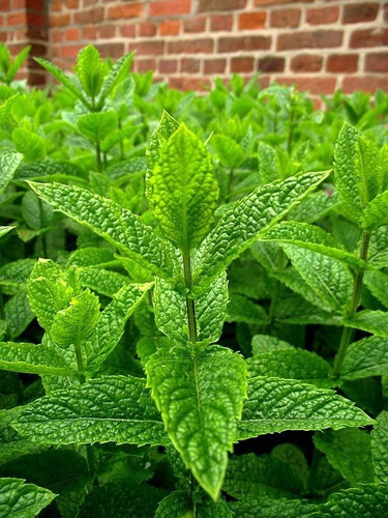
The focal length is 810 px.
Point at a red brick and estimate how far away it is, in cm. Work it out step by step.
Pixel: (309, 39)
Edge pixels: (277, 42), (341, 37)
Span in the image = √((341 − 277)² + (42 − 37)²) = 64 px
Physical span ≈ 21.5 cm
Distance = focal length × physical span / span in the image = 810 × 21.5 / 64 = 272.1 cm
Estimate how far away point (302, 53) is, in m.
2.748
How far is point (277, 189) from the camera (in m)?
0.700
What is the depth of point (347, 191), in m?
0.814
